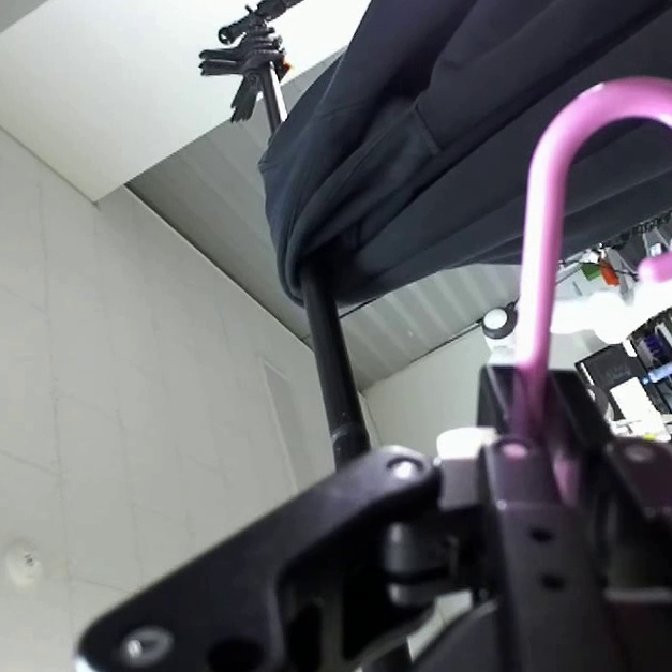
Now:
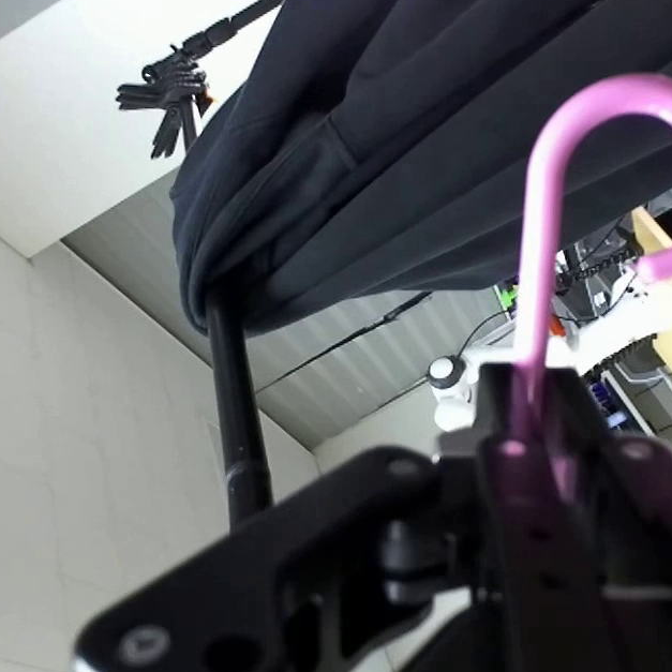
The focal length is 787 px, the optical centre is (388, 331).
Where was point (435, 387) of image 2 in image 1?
[488, 337]
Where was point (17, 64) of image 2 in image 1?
[85, 12]
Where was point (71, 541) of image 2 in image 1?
[140, 474]
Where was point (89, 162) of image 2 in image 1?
[153, 109]
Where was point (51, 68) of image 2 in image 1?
[118, 15]
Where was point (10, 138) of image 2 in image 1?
[78, 85]
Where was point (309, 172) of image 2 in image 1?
[396, 157]
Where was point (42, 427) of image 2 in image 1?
[111, 366]
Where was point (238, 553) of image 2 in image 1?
on the gripper
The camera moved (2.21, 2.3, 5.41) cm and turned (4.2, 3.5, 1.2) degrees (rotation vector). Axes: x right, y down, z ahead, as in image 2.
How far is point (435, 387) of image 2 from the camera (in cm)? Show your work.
In image 1: (488, 337)
Lens distortion: small
Without the rotation = (488, 337) rotated by (-4.2, -3.5, -1.2) degrees = (440, 393)
Parallax in y = 393 - 387 = 6 px, too small to triangulate
Estimated depth ≈ 248.3 cm
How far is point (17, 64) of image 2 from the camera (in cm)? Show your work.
In image 1: (85, 12)
Lens distortion: small
Without the rotation = (85, 12) rotated by (-4.2, -3.5, -1.2) degrees = (31, 77)
Parallax in x = 31 - 17 = 14 px
Pixels from centre = 31 - 388 = -357 px
Depth = (focal length * move right - pixels from centre * move ahead) / parallax = (787 * 2.21 - (-357) * 5.41) / 14 = (1739.27 - (-1931.37)) / 14 = 3670.64 / 14 = 262.2 cm
